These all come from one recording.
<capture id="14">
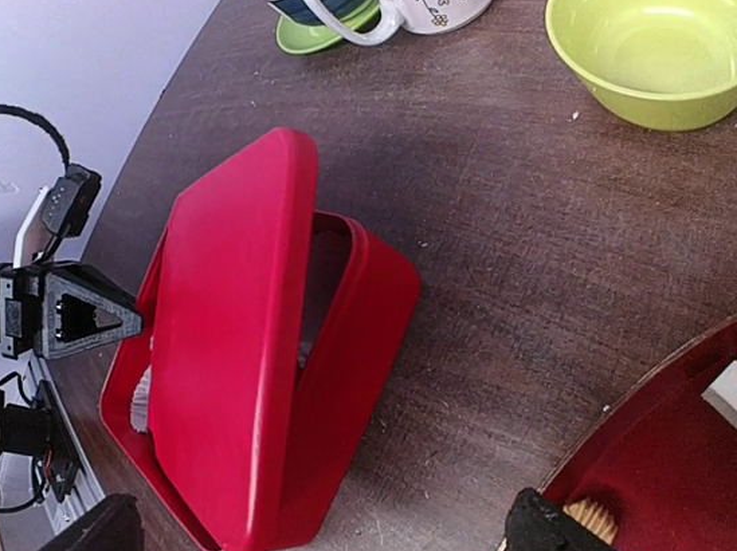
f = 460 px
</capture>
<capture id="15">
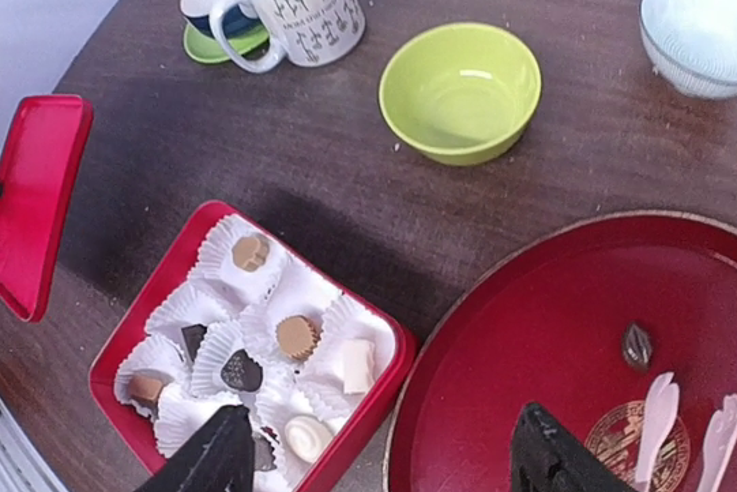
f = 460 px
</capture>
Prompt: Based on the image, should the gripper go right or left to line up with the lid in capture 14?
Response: Left.

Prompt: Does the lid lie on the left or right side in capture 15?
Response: Left.

